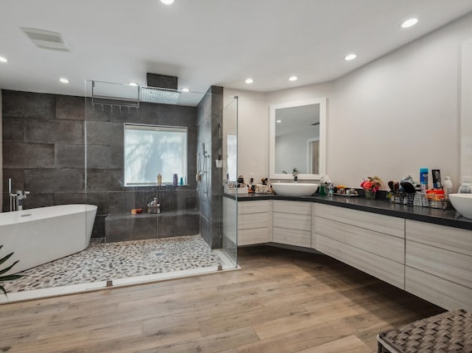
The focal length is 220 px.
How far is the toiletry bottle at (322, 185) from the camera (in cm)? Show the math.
Edge pixels: (322, 175), (322, 195)
Physical span ~ 27.8 cm
Span in pixels = 195 - 175 = 20 px
Distance from the camera = focal length * physical span / span in pixels = 220 * 27.8 / 20 = 305.8 cm
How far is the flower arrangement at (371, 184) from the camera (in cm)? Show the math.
Edge pixels: (360, 184), (381, 184)
Physical span ~ 24.1 cm
Span in pixels = 381 - 360 = 21 px
Distance from the camera = focal length * physical span / span in pixels = 220 * 24.1 / 21 = 252.5 cm
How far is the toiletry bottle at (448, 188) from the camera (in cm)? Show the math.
Edge pixels: (445, 176), (448, 198)
Physical span ~ 19.4 cm
Span in pixels = sqrt((448 - 445)**2 + (198 - 176)**2) = 22 px
Distance from the camera = focal length * physical span / span in pixels = 220 * 19.4 / 22 = 194.0 cm
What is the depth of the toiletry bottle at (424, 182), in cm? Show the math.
Edge pixels: (424, 167), (424, 194)
Physical span ~ 25.1 cm
Span in pixels = 194 - 167 = 27 px
Distance from the camera = focal length * physical span / span in pixels = 220 * 25.1 / 27 = 204.5 cm
